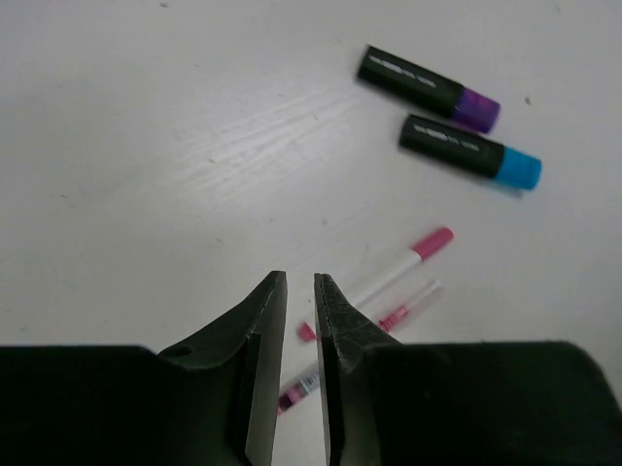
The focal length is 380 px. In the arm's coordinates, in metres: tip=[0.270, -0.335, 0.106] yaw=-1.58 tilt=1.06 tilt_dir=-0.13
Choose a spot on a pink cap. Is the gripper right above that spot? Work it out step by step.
Pink cap: at (432, 243)
Where the gripper would land: (274, 287)
Offset right in the picture ~ 0.108 m
Offset up in the picture ~ 0.030 m
Picture right, in the arm's axes = (cos(yaw), sin(yaw)) = (cos(-1.58), sin(-1.58)) = (-0.009, -1.000)
Picture up, in the arm's axes = (-sin(yaw), cos(yaw)) = (1.000, -0.009)
Move = offset right * picture right + offset up * picture up = 0.108 * (-0.009, -1.000) + 0.030 * (1.000, -0.009) = (0.029, -0.108) m
New position = tip + move = (0.270, -0.335) + (0.029, -0.108) = (0.299, -0.443) m
Length of the move = sqrt(0.029**2 + (-0.108)**2) = 0.112 m
Lined up (within 0.02 m)? 0.112 >= 0.02, so no
